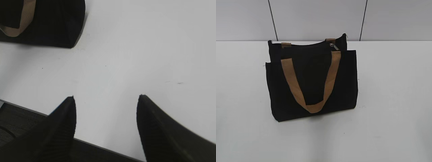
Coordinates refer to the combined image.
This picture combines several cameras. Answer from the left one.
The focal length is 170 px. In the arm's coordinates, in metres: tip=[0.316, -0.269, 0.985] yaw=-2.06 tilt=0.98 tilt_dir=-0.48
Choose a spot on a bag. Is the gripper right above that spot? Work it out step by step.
Bag: pixel (51, 23)
Going straight down, the gripper lands at: (108, 151)
Offset right in the picture ≈ -0.127 m
Offset up in the picture ≈ 0.267 m
Picture right, in the arm's axes = (cos(yaw), sin(yaw)) = (cos(-2.06), sin(-2.06)) = (-0.470, -0.883)
Picture up, in the arm's axes = (-sin(yaw), cos(yaw)) = (0.883, -0.470)
Move = offset right · picture right + offset up · picture up = -0.127 · (-0.470, -0.883) + 0.267 · (0.883, -0.470) = (0.295, -0.013) m
Target = tip + move = (0.316, -0.269) + (0.295, -0.013) = (0.611, -0.282) m
Distance to move = √(0.295² + (-0.013)²) = 0.295 m
Lined up (within 0.02 m)? 0.295 ≥ 0.02, so no
